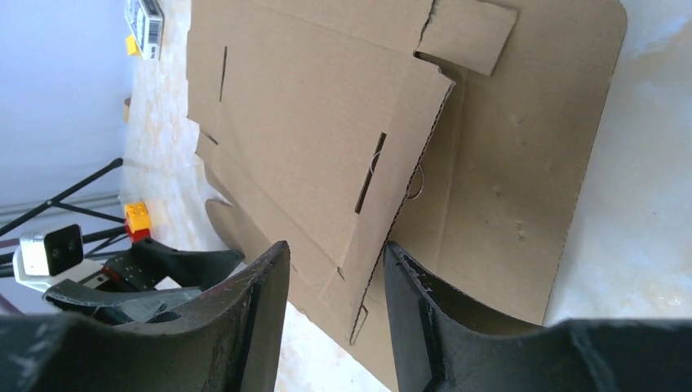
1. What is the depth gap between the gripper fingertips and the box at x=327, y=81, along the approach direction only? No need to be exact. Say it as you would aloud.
twelve centimetres
